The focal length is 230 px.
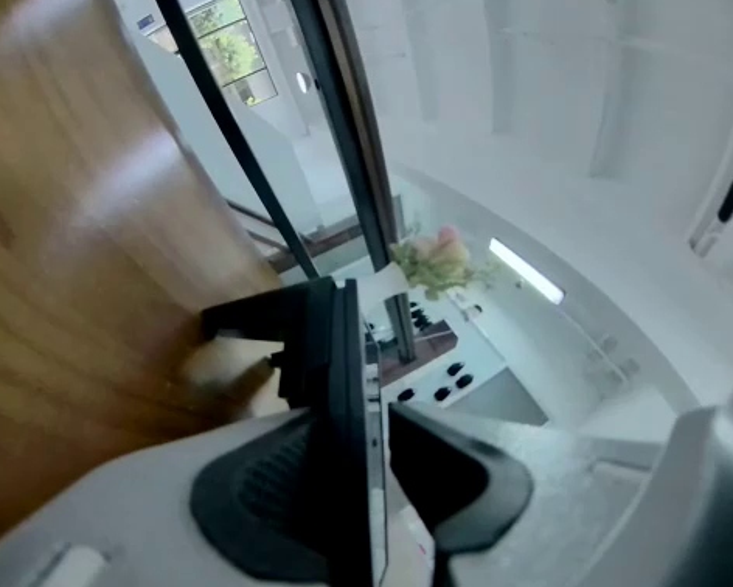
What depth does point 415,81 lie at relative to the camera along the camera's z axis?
3120 millimetres

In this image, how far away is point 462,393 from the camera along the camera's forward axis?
292.7cm

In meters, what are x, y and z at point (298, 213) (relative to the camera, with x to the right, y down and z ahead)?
(-0.631, -0.759, 2.094)

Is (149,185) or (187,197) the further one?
(187,197)

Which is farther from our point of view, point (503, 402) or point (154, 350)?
point (503, 402)

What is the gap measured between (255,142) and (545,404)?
4206mm

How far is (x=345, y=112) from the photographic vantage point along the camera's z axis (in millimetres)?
330

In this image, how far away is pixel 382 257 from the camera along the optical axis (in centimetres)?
60.3

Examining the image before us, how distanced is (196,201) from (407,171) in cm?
299.8

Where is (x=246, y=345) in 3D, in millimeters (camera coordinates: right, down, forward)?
(-100, 44, 180)

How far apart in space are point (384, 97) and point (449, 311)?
435.9cm

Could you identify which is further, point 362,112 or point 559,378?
point 559,378

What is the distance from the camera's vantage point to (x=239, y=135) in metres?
0.289

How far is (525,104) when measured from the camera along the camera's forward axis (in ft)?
6.881

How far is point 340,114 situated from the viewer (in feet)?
1.085

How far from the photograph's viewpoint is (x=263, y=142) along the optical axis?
143.3 cm

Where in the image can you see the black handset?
(339, 361)

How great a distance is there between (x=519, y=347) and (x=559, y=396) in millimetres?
887
